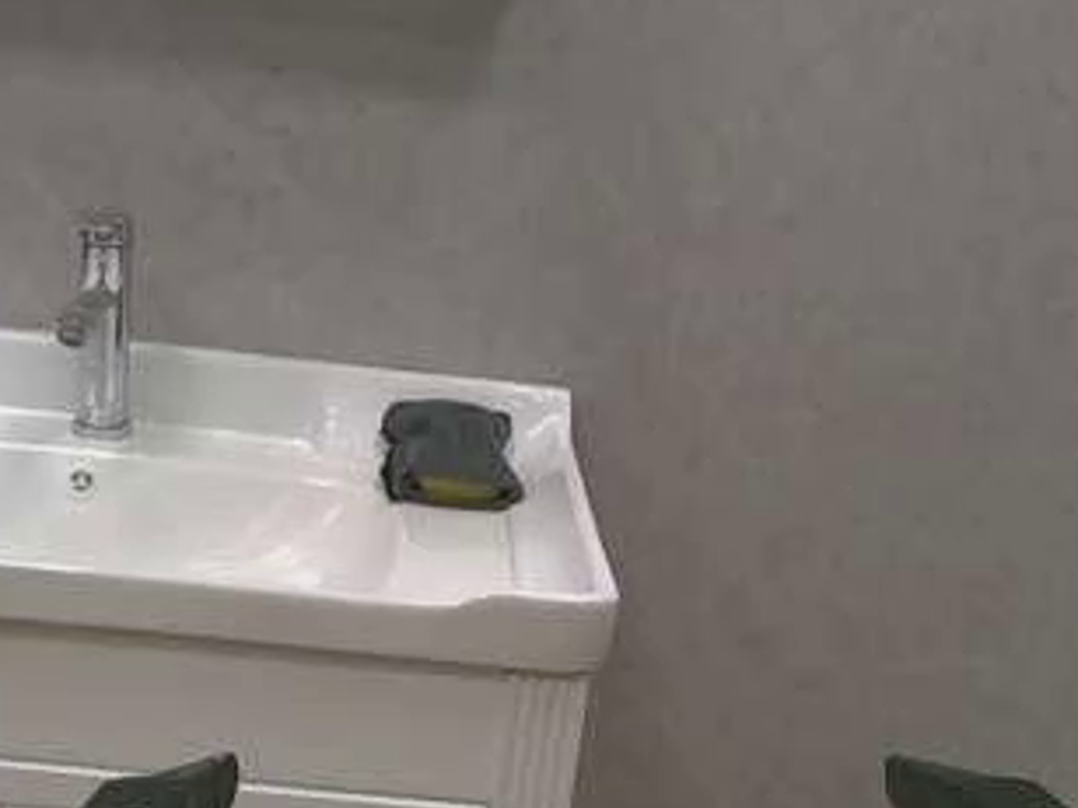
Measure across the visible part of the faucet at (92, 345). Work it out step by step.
Actual span ≈ 18.8 cm
Opposite edges: (92, 211), (92, 438)
Span in pixels = 438 - 211 = 227 px
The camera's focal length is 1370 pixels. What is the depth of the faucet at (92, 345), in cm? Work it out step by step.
Distance = focal length × actual span / span in pixels = 1370 × 18.8 / 227 = 113.5 cm
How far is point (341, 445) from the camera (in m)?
1.14
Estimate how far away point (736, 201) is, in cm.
115.2
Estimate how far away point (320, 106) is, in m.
1.13
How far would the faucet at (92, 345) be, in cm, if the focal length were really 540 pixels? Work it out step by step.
Distance = focal length × actual span / span in pixels = 540 × 18.8 / 227 = 44.7 cm
